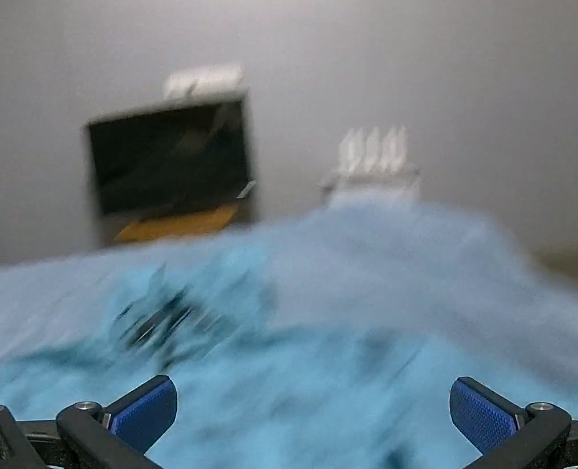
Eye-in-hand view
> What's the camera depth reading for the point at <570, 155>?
~2.02 m
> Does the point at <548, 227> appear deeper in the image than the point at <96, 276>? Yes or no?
yes
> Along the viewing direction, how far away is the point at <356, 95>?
~1.98 m
